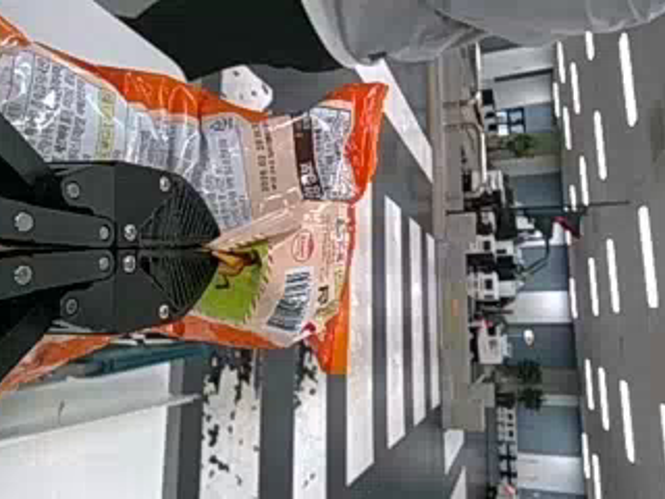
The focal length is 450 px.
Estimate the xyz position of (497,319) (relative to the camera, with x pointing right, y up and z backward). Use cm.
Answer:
(346.9, -146.2, -925.0)

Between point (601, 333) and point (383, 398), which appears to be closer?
point (383, 398)

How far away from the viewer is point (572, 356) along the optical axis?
13219 mm

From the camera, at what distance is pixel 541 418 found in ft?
43.16

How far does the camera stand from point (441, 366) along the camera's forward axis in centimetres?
623.3

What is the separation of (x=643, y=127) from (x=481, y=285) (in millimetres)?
4196

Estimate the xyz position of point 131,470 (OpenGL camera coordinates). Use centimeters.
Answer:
(-22.1, -24.5, -51.0)

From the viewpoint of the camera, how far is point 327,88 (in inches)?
119.91

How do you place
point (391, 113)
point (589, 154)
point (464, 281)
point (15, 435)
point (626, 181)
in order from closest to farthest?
point (15, 435)
point (391, 113)
point (626, 181)
point (464, 281)
point (589, 154)

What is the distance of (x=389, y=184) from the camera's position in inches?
169.73

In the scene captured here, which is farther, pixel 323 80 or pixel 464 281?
pixel 464 281

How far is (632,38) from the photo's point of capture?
550.5cm

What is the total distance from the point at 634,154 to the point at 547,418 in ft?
33.10

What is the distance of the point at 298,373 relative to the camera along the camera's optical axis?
8.036 ft

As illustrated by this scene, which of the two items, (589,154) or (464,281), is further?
(589,154)

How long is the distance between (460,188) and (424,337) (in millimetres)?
3064

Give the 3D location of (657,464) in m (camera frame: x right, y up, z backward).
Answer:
(4.149, -2.753, -5.464)

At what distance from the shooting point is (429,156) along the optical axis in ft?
20.59

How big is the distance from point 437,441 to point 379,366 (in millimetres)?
2687

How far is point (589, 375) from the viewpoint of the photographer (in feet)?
35.88

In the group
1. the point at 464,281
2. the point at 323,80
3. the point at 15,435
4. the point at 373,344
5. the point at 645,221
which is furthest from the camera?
the point at 464,281

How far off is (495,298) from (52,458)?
30.036 feet

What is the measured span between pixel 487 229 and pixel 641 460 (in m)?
4.50
